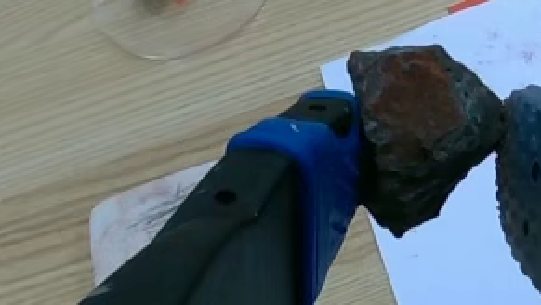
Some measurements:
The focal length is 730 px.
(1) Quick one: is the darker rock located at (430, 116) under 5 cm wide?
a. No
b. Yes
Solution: b
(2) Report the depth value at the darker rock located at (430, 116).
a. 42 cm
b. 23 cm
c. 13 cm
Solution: c
